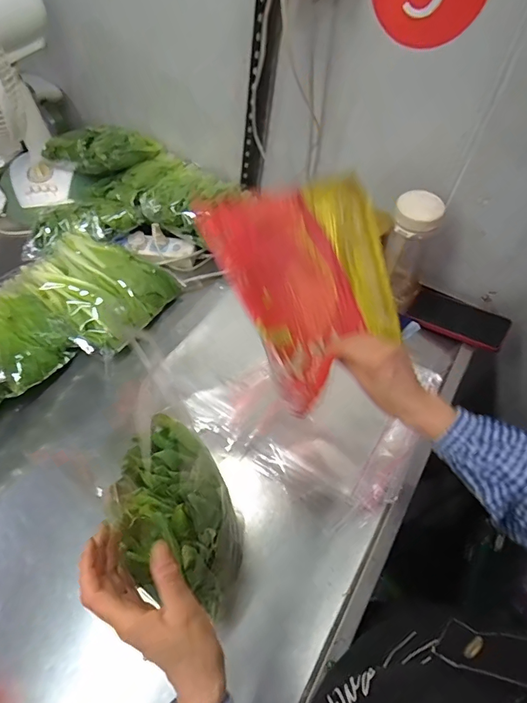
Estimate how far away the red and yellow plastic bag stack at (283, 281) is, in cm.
51.0
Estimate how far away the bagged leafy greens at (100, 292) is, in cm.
70.6
